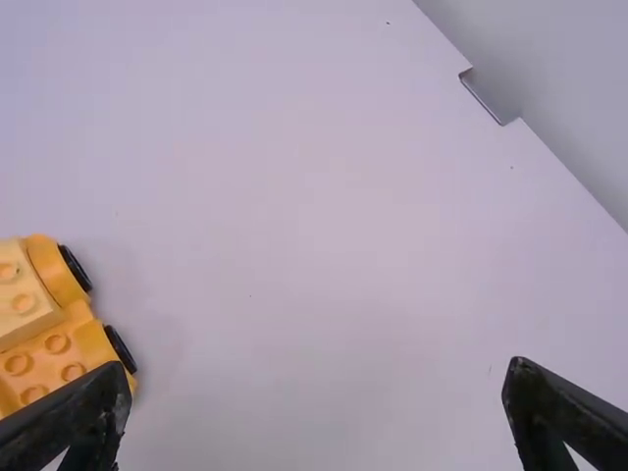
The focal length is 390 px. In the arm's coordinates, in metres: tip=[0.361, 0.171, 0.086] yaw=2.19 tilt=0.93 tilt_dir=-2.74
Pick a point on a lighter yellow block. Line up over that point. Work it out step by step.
Lighter yellow block: pixel (29, 311)
Going straight down, the gripper lands at: (254, 403)
Error right in the picture ≈ -0.100 m
Error up in the picture ≈ 0.032 m
Picture right, in the arm's axes = (cos(yaw), sin(yaw)) = (cos(2.19), sin(2.19)) = (-0.580, 0.814)
Picture up, in the arm's axes = (-sin(yaw), cos(yaw)) = (-0.814, -0.580)
Move = error right · picture right + error up · picture up = -0.100 · (-0.580, 0.814) + 0.032 · (-0.814, -0.580) = (0.032, -0.100) m
Target = tip + move = (0.361, 0.171) + (0.032, -0.100) = (0.393, 0.071) m
Distance to move = √(0.032² + (-0.100)²) = 0.105 m
Lined up to begin with (within 0.02 m)? 0.105 ≥ 0.02, so no
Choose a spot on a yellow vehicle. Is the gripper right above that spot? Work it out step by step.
Yellow vehicle: pixel (53, 339)
Going straight down, the gripper lands at: (254, 403)
Error right in the picture ≈ -0.096 m
Error up in the picture ≈ 0.025 m
Picture right, in the arm's axes = (cos(yaw), sin(yaw)) = (cos(2.19), sin(2.19)) = (-0.580, 0.814)
Picture up, in the arm's axes = (-sin(yaw), cos(yaw)) = (-0.814, -0.580)
Move = error right · picture right + error up · picture up = -0.096 · (-0.580, 0.814) + 0.025 · (-0.814, -0.580) = (0.035, -0.093) m
Target = tip + move = (0.361, 0.171) + (0.035, -0.093) = (0.396, 0.078) m
Distance to move = √(0.035² + (-0.093)²) = 0.099 m
Lined up (within 0.02 m)? 0.099 ≥ 0.02, so no
